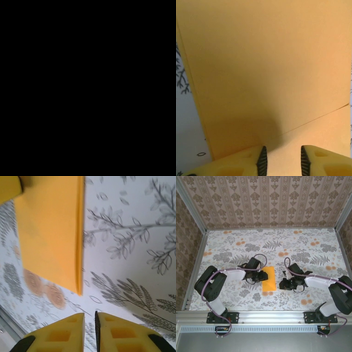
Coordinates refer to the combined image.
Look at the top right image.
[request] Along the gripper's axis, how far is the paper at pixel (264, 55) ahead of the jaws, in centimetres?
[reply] About 1.0 cm.
